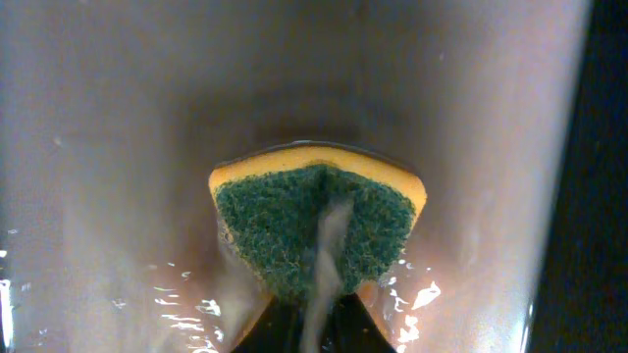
The point at (546, 191) sits 10.3 cm from the camera.
The point at (236, 268) sits 10.1 cm from the camera.
Relative to the camera, the point at (474, 184) sits at a depth of 10.1 cm.
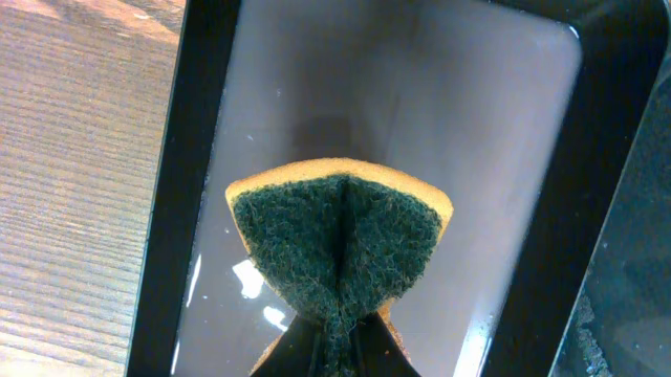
The point at (332, 240) sits 8.6 cm from the camera.
The point at (320, 107) sits 17.1 cm from the camera.
Relative to the camera, the point at (99, 158) sits at a depth of 17.1 cm.
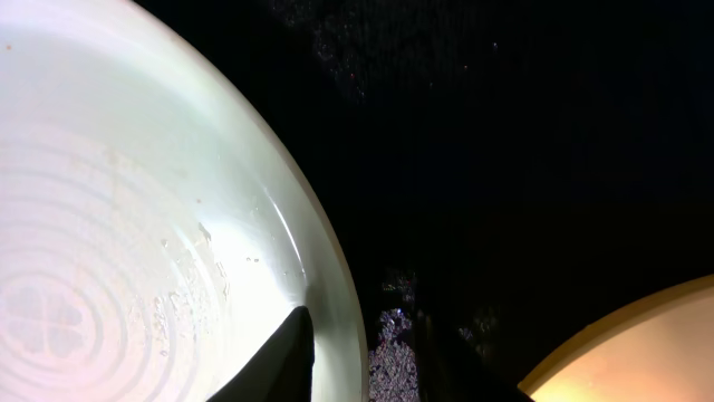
The point at (582, 111) sits 8.4 cm from the camera.
The point at (299, 182) sits 8.6 cm from the camera.
Relative to the camera, the point at (586, 160) sits at a depth of 8.7 cm.
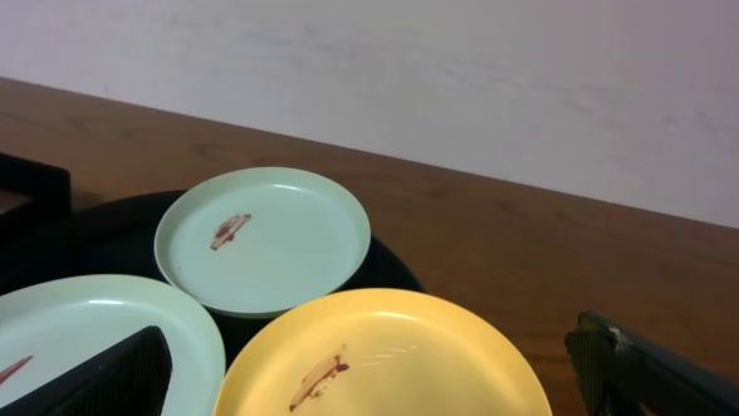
The point at (282, 323) sits 28.2 cm from the camera.
The point at (355, 269) sits 34.8 cm from the camera.
Relative to the camera, the point at (62, 343) sits at a depth of 26.5 cm.
